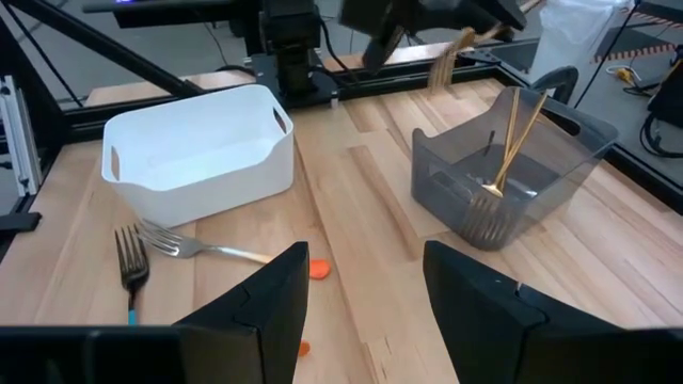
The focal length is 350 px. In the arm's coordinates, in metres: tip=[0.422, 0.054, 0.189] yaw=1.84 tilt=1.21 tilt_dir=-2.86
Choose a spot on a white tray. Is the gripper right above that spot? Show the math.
White tray: at (197, 150)
Where the gripper would land: below the image
Gap right in the image: about -0.209 m
Gap up in the image: about 0.318 m
Image right, in the arm's axes = (cos(yaw), sin(yaw)) = (cos(1.84), sin(1.84)) = (-0.266, 0.964)
Image up, in the arm's axes = (-sin(yaw), cos(yaw)) = (-0.964, -0.266)
Move = gap right * image right + gap up * image up = -0.209 * (-0.266, 0.964) + 0.318 * (-0.964, -0.266) = (-0.251, -0.286) m
New position = tip + move = (0.422, 0.054) + (-0.251, -0.286) = (0.171, -0.232) m
Distance to move = sqrt((-0.251)^2 + (-0.286)^2) = 0.381 m
Lined up (within 0.02 m)? 0.381 >= 0.02, so no
